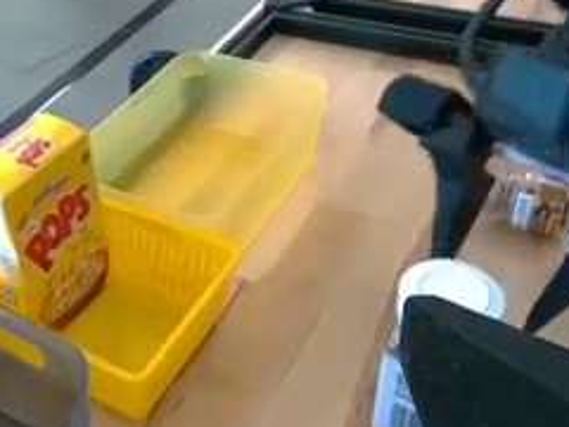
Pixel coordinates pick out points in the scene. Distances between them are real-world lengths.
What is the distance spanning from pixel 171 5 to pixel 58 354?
8.186 ft

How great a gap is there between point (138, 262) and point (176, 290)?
31mm

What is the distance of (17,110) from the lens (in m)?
2.205

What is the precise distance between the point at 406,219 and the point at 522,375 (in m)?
0.484

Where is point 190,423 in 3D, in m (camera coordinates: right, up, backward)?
(-0.053, -0.117, -0.429)

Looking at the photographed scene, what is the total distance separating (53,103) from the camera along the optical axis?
223.6cm

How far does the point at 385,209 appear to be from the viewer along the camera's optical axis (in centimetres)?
57.4

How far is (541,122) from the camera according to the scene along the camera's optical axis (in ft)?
1.191

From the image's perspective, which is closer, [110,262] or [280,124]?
[110,262]

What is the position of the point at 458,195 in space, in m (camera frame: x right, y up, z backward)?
(0.090, 0.010, -0.443)

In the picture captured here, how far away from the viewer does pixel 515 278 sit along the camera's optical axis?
0.525 meters

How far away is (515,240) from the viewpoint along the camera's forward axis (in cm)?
55.2

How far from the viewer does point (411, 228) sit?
0.559 meters

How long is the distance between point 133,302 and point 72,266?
53 mm

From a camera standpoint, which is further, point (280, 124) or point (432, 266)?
point (280, 124)

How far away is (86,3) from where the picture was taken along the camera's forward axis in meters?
2.734

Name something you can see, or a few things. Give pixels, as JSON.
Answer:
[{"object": "yellow tray", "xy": [167, 314]}]

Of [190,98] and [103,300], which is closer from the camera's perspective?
[103,300]
